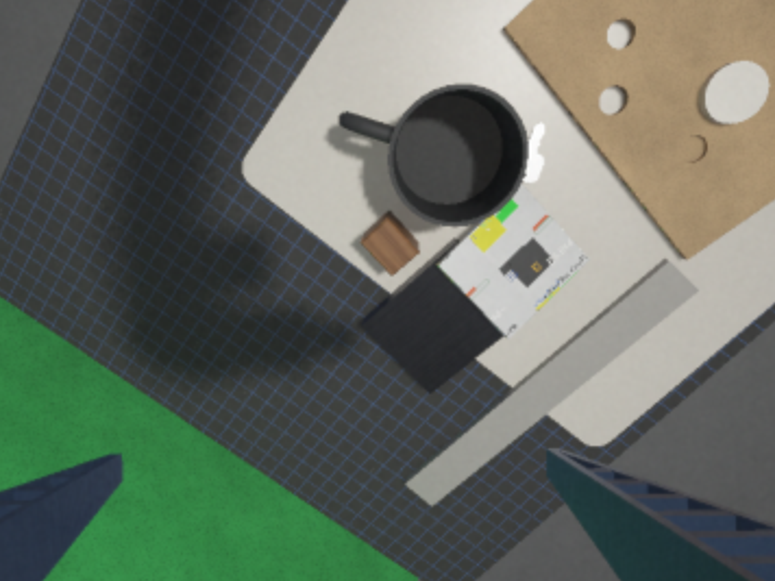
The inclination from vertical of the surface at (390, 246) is 89 deg.
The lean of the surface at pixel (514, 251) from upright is 73 deg.
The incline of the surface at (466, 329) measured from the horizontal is 0 deg.
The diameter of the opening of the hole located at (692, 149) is 2 cm.
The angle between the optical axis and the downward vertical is 18 deg.
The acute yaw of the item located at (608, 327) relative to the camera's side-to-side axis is 48 deg.
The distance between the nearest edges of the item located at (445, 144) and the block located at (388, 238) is 2 cm.
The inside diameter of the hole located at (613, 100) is 2 cm.
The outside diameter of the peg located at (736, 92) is 4 cm.
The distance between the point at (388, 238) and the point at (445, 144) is 8 cm.
